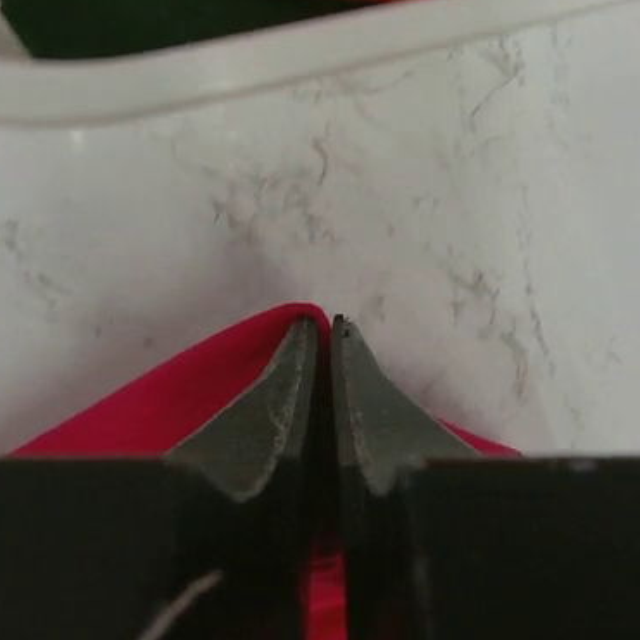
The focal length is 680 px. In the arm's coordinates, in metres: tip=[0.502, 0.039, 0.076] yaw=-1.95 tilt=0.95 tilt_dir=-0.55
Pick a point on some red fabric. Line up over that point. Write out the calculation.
Red fabric: at (166, 404)
Spot straight below the gripper: (283, 324)
Gap right in the picture ≈ -0.035 m
Gap up in the picture ≈ -0.021 m
Picture right, in the arm's axes = (cos(yaw), sin(yaw)) = (cos(-1.95), sin(-1.95)) = (-0.370, -0.929)
Picture up, in the arm's axes = (-sin(yaw), cos(yaw)) = (0.929, -0.370)
Move = gap right × picture right + gap up × picture up = -0.035 × (-0.370, -0.929) + (-0.021) × (0.929, -0.370) = (-0.007, 0.040) m
New position = tip + move = (0.502, 0.039) + (-0.007, 0.040) = (0.495, 0.079) m
Distance to move = √((-0.007)² + 0.040²) = 0.041 m
Lined up already (within 0.02 m)? 0.041 ≥ 0.02, so no
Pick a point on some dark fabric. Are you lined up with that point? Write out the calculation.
Dark fabric: at (69, 12)
Spot straight below the gripper: (283, 324)
Gap right in the picture ≈ -0.059 m
Gap up in the picture ≈ 0.080 m
Picture right, in the arm's axes = (cos(yaw), sin(yaw)) = (cos(-1.95), sin(-1.95)) = (-0.370, -0.929)
Picture up, in the arm's axes = (-sin(yaw), cos(yaw)) = (0.929, -0.370)
Move = gap right × picture right + gap up × picture up = -0.059 × (-0.370, -0.929) + 0.080 × (0.929, -0.370) = (0.096, 0.025) m
New position = tip + move = (0.502, 0.039) + (0.096, 0.025) = (0.598, 0.064) m
Distance to move = √(0.096² + 0.025²) = 0.099 m
Lined up (within 0.02 m)? 0.099 ≥ 0.02, so no
